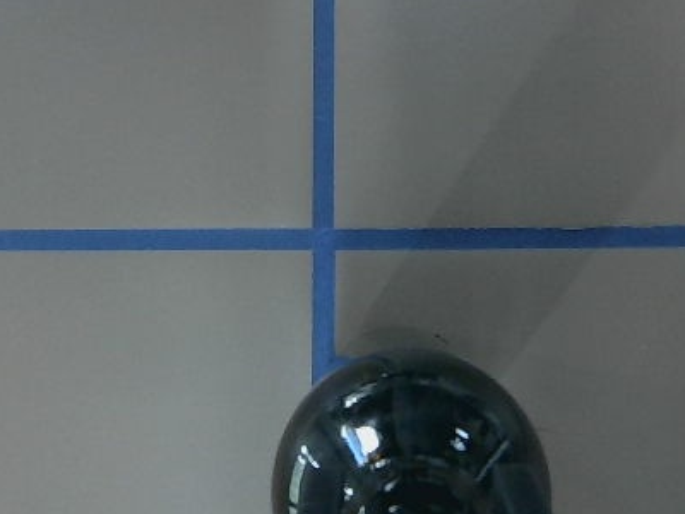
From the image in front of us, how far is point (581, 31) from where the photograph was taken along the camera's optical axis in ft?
1.17

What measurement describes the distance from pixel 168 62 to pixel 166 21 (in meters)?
0.02

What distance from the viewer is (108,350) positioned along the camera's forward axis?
37.0cm

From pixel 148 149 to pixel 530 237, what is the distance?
0.18m

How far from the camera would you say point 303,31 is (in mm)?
364

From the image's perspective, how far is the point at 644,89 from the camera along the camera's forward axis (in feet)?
1.16

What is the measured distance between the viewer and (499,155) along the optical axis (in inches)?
14.08

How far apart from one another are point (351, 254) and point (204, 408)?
0.10 m

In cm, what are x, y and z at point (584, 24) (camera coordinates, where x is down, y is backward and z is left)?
(-10.6, -35.5, -11.0)

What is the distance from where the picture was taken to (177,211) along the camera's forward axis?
368 millimetres

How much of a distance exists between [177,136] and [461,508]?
0.25 metres

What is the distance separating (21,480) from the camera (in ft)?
1.22

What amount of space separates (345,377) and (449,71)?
0.627ft

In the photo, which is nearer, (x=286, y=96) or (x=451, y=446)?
(x=451, y=446)

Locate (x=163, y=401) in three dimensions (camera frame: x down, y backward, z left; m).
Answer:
(0.066, -0.368, 0.082)

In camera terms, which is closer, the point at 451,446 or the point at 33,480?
the point at 451,446

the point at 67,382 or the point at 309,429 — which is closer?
the point at 309,429

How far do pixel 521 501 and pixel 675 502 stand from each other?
24.5cm

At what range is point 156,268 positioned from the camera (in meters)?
0.37

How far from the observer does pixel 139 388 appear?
36.9cm

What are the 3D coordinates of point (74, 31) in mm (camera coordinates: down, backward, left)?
(-106, -372, 126)
